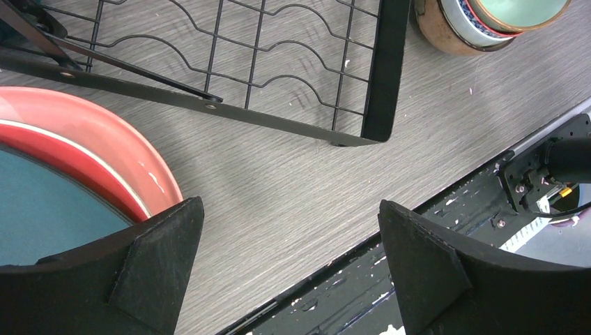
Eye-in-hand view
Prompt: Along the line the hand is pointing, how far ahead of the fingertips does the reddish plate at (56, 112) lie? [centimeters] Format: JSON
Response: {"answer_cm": 8.1}

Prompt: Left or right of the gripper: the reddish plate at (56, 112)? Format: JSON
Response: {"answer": "left"}

